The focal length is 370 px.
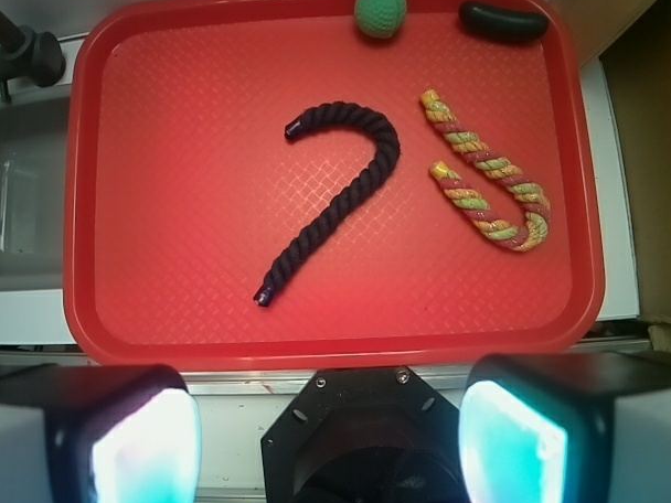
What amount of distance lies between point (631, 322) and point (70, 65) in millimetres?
554

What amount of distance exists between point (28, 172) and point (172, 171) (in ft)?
0.490

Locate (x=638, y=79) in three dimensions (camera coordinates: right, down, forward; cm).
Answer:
(24.9, -14.1, 28.1)

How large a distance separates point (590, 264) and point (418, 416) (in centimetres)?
17.8

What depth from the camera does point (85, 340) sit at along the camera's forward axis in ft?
0.867

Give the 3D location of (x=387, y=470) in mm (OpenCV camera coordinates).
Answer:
(30, 124, 201)

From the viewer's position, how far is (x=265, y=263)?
28.6 cm

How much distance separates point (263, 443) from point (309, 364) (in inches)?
2.57

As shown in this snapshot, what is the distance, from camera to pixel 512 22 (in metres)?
0.299

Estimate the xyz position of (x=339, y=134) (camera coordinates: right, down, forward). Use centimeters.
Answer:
(0.3, -9.7, 30.1)

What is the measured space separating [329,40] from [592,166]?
0.792 ft

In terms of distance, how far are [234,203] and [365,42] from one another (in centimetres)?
17.8

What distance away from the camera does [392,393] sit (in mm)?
265

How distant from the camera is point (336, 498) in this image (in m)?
0.203

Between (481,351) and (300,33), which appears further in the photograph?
(300,33)

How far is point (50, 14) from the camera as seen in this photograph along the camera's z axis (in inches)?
11.63

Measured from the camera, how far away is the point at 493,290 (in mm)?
290

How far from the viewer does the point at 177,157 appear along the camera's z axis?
29.4 centimetres

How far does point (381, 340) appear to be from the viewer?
28.0 cm
